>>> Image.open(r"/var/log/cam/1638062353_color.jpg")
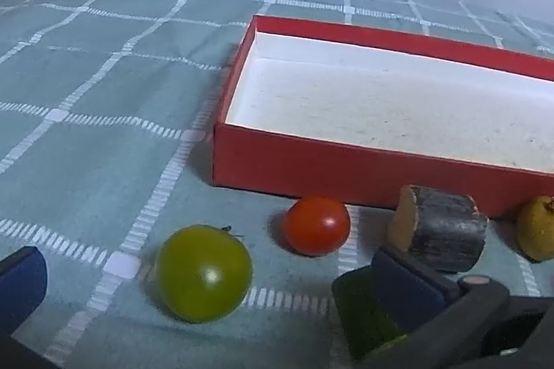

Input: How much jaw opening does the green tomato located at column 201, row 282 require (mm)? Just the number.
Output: 34
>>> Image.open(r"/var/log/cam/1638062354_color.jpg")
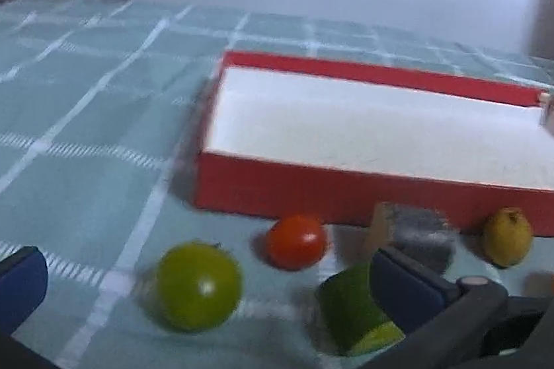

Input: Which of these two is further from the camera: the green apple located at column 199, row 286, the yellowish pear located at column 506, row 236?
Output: yellowish pear
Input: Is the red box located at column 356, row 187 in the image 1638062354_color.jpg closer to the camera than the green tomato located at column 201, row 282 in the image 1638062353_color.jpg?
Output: no
